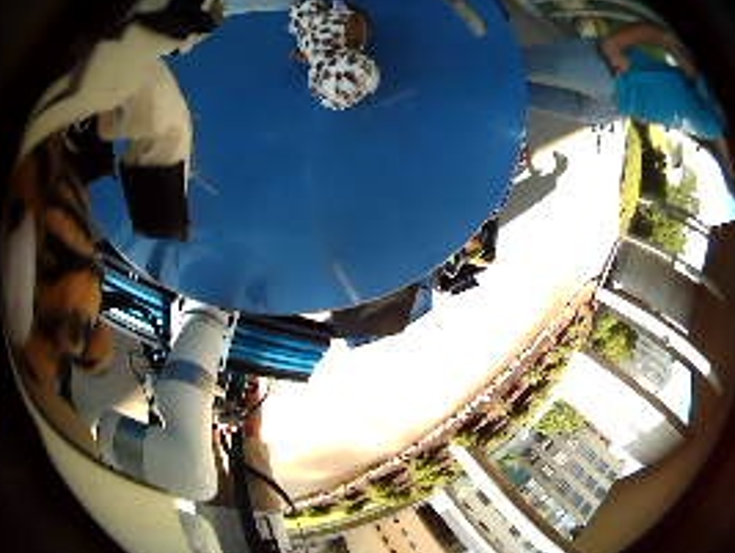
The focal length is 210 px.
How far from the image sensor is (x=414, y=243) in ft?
1.364

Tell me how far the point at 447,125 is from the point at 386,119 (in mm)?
133

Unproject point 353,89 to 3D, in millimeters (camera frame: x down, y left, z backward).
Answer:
(-225, 18, -192)

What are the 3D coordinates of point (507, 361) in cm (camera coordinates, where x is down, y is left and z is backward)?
(178.5, -284.0, -355.6)

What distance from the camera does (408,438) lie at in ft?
10.633

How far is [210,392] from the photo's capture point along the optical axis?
260 mm

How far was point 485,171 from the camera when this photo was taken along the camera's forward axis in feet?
1.332

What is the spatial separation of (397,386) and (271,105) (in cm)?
259.9

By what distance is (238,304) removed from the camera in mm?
330

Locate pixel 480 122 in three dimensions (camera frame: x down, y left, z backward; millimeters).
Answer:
(-332, -246, -341)

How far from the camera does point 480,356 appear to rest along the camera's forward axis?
9.248 feet

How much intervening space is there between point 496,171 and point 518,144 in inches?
5.21

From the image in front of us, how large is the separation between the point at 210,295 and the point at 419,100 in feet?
1.632

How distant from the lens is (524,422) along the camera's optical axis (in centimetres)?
359.7

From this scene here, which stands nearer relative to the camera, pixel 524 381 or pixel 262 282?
pixel 262 282

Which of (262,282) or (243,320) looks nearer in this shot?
(262,282)

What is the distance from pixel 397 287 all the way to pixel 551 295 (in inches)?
180.84

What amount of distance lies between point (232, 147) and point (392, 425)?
11.391 ft

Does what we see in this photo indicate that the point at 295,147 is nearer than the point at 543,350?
Yes

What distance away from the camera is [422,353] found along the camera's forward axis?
2165 millimetres

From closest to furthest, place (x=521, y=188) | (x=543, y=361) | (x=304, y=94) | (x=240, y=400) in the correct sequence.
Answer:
(x=304, y=94) < (x=240, y=400) < (x=521, y=188) < (x=543, y=361)

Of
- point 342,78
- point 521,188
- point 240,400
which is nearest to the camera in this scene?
point 342,78

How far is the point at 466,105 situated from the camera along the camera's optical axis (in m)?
0.313
